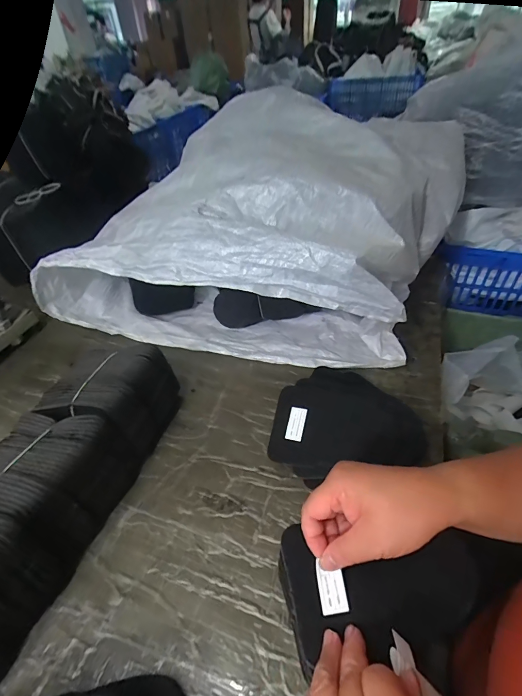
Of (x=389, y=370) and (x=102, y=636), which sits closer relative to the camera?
(x=102, y=636)

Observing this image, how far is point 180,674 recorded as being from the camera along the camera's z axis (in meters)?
0.312

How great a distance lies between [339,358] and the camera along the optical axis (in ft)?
1.870

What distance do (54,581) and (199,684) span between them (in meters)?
0.171

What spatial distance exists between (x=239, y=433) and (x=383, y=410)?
0.192 metres

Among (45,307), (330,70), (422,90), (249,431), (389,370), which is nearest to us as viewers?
(249,431)

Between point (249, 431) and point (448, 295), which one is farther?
point (448, 295)

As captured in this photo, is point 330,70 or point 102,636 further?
point 330,70

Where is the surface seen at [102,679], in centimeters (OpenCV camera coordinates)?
(-13.9, 29.1, 31.1)

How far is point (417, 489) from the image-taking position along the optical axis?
0.864ft

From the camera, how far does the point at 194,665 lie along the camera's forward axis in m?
0.315

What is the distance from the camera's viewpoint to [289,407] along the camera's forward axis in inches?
17.84

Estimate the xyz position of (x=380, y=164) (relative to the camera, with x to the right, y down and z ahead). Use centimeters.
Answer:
(15.4, -23.5, 45.5)

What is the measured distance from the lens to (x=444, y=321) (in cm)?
79.5

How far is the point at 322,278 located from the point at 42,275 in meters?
0.486

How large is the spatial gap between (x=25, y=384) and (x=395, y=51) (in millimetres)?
1865

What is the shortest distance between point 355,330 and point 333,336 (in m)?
0.037

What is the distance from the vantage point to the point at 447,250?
0.753 m

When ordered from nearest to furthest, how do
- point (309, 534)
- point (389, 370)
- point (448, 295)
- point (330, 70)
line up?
point (309, 534)
point (389, 370)
point (448, 295)
point (330, 70)

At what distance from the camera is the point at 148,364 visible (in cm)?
46.1

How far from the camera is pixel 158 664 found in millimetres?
318

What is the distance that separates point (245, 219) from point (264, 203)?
3.1 cm

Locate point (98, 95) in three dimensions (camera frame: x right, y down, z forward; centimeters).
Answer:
(-98.6, -153.0, 215.2)
